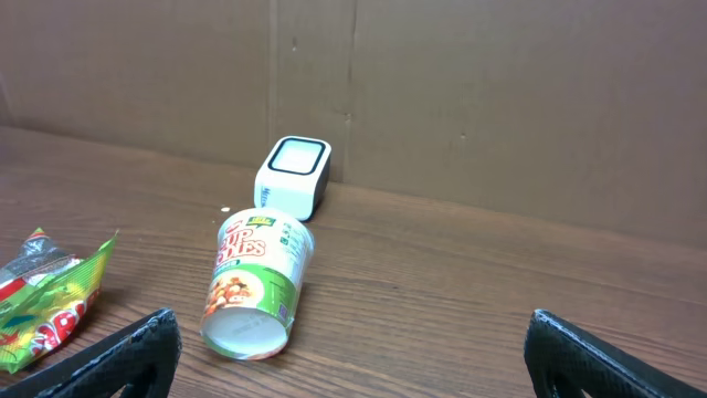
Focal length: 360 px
| fingertip distance (the green snack packet located at (x=30, y=291)) | 0.34 m |
